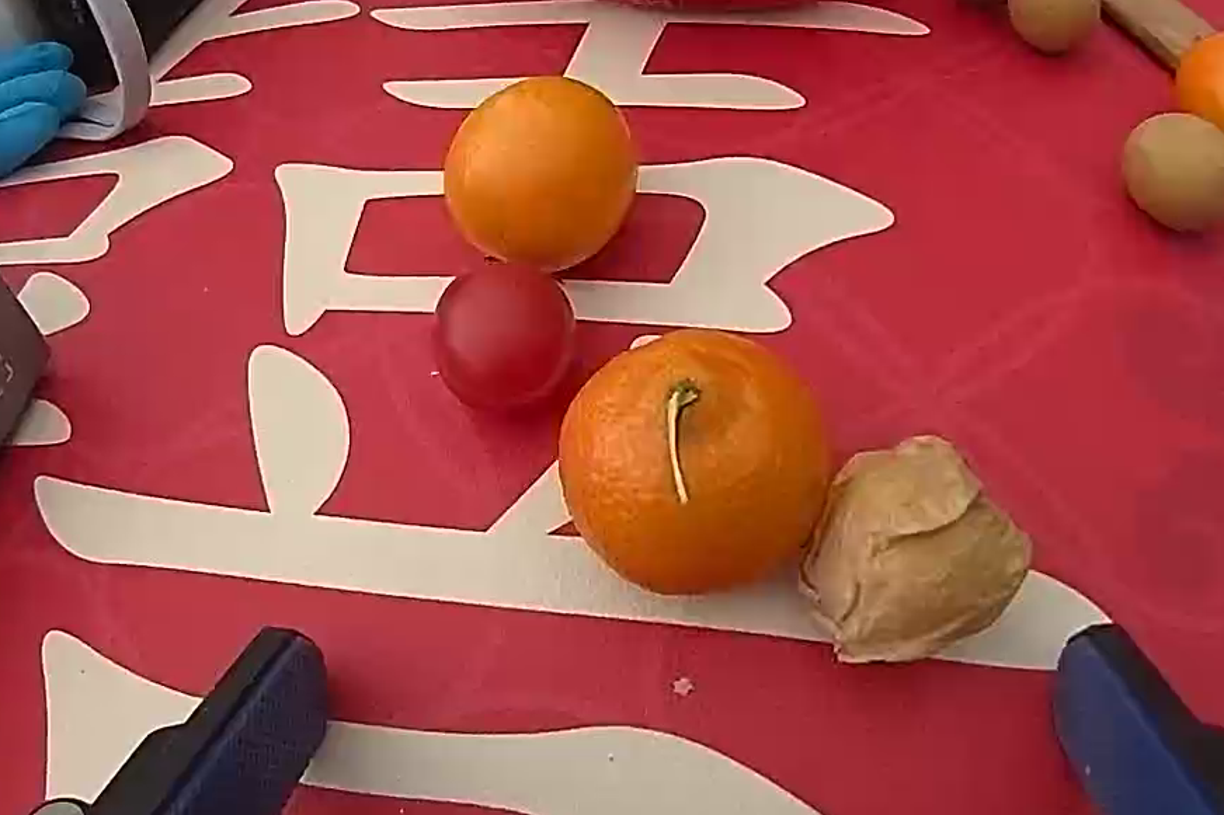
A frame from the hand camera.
- If the cherry tomato at pixel x=501, y=317 were slid straight toward the small orange at pixel x=696, y=463, would it move right or left across the image?
= right
- Turned a quarter turn counterclockwise, would the small orange at pixel x=696, y=463 sit above the cherry tomato at pixel x=501, y=317 in the picture?
= yes
